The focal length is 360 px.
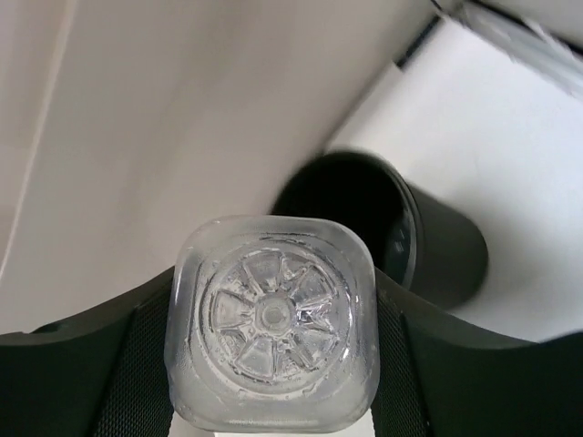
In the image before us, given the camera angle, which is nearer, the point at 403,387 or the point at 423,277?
the point at 403,387

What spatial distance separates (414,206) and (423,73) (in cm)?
42.4

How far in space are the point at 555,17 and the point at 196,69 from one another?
0.539m

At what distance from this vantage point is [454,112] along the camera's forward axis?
602 mm

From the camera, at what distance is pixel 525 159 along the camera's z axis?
51.5 centimetres

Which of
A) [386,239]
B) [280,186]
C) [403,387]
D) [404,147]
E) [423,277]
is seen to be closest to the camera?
[403,387]

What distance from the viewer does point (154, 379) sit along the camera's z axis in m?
0.100

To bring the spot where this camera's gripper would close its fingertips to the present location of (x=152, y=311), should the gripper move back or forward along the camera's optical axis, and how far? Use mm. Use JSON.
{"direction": "back", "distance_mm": 51}

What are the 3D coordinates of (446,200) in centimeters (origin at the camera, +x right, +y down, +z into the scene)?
(25.9, -3.9, 59.4)

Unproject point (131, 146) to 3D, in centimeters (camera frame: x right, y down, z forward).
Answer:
(-28.2, -13.7, 62.5)

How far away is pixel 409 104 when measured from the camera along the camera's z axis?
669 millimetres

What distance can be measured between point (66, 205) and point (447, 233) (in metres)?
0.651

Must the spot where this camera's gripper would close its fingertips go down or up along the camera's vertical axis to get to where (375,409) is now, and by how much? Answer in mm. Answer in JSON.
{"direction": "down", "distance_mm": 41}

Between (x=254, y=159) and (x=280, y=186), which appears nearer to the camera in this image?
(x=254, y=159)

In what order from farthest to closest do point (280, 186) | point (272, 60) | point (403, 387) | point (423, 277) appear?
point (280, 186) → point (272, 60) → point (423, 277) → point (403, 387)

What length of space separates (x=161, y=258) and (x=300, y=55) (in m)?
0.572

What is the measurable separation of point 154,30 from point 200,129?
18.7 cm

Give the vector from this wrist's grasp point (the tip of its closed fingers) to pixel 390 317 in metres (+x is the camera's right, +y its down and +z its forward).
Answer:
(0.032, 0.008, -0.056)

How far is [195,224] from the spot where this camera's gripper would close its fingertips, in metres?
0.730

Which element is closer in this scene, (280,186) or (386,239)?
(386,239)

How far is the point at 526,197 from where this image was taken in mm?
507

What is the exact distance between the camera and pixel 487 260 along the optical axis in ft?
1.746

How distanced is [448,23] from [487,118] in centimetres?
20.3

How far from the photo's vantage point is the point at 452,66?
61.4cm

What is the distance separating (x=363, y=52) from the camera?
681 mm

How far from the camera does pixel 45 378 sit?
0.056m

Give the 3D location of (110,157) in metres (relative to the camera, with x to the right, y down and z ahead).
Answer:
(-0.319, -0.116, 0.623)
